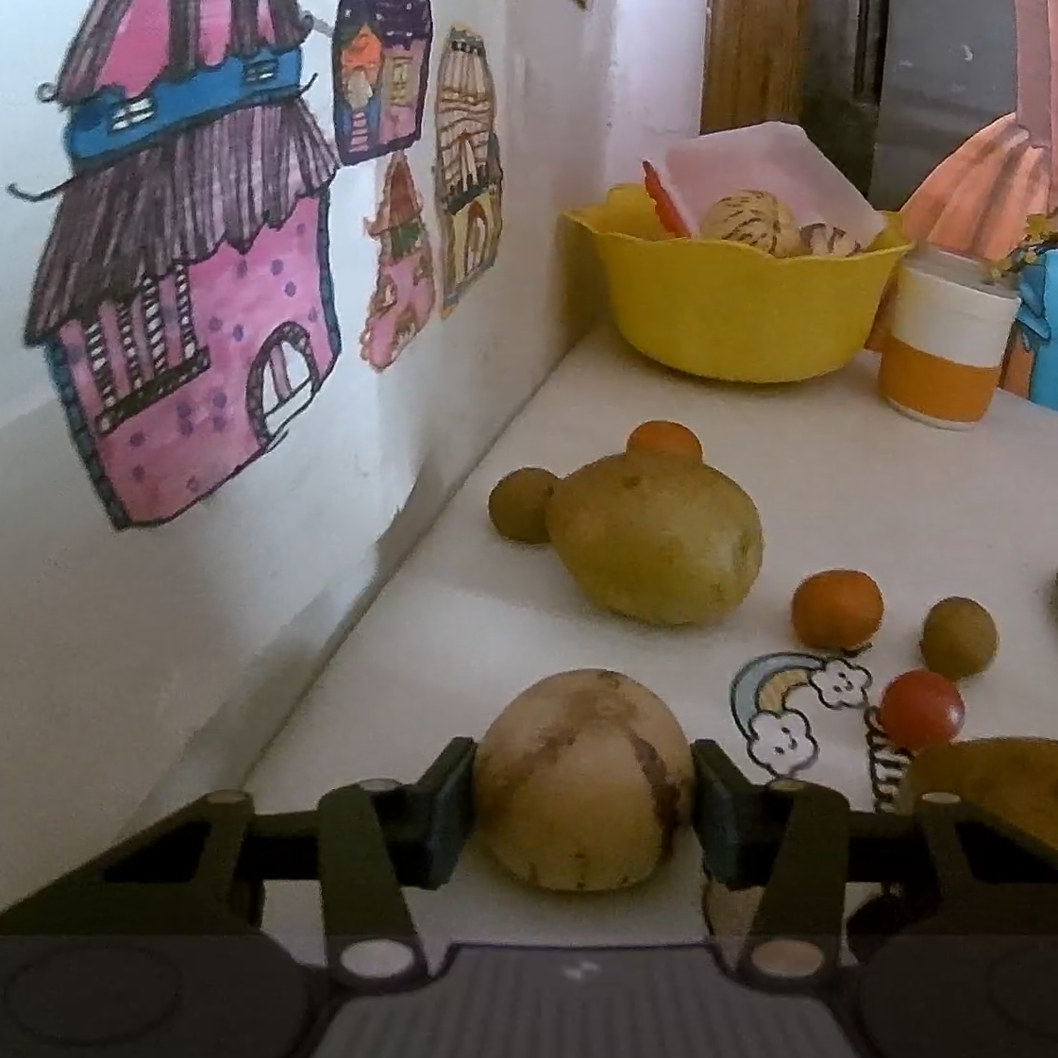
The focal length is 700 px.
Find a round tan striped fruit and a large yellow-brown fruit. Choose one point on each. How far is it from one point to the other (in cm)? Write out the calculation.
Round tan striped fruit: pixel (584, 764), depth ≈ 12.8 cm
Large yellow-brown fruit: pixel (663, 542), depth ≈ 19.5 cm
Difference across the image ≈ 5.1 cm
Depth difference = 19.5 - 12.8 = 6.7 cm
Straight-line distance = √(difference across the image² + depth difference²) = √(5.1² + 6.7²) = 8.4 cm
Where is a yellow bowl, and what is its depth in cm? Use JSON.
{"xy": [730, 311], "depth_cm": 34.6}
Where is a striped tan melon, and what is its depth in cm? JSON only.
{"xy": [752, 218], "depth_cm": 30.7}
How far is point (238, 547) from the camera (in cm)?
13.4
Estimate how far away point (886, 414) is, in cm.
39.4
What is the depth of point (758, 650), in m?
0.22
